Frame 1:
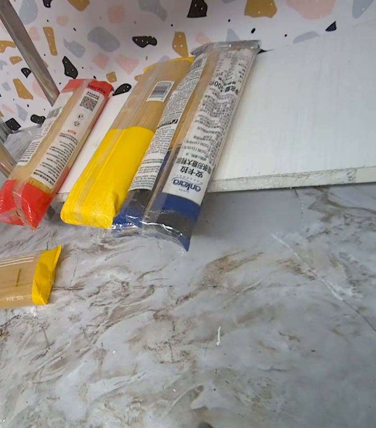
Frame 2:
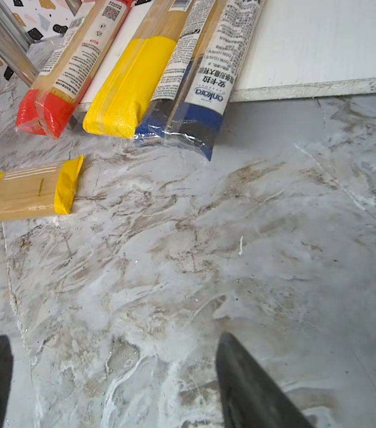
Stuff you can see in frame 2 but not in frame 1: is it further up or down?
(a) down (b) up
a
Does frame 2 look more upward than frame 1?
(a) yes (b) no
b
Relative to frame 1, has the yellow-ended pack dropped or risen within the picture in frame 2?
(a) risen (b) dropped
a
